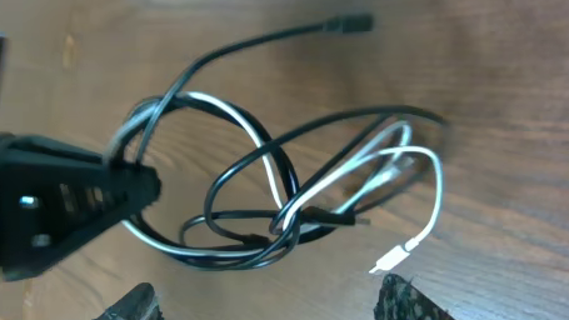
* **the spot at pixel (410, 195) or the spot at pixel (178, 199) farther away:** the spot at pixel (178, 199)
* **sensor-to-spot at pixel (48, 201) distance:** 8 in
* **depth at the spot at pixel (193, 288):** 18 in
